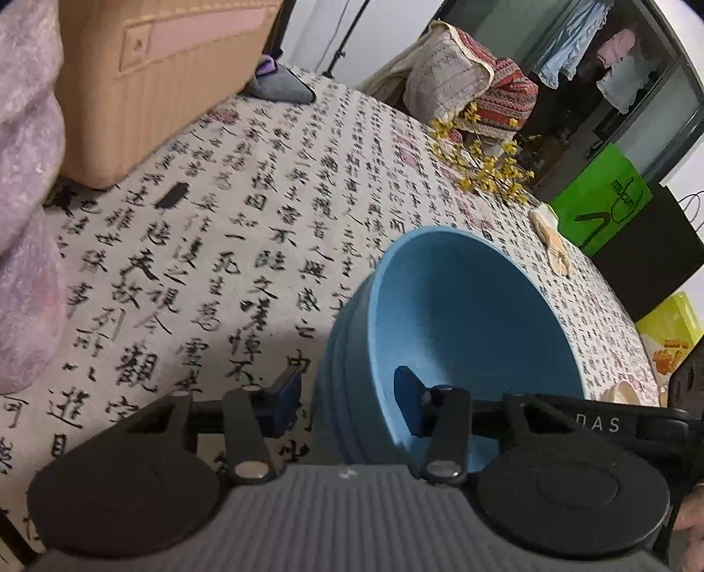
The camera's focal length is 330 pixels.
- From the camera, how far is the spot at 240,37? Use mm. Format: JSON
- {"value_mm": 255}
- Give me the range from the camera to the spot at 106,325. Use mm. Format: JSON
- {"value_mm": 159}
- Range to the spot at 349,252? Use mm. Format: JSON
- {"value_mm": 288}
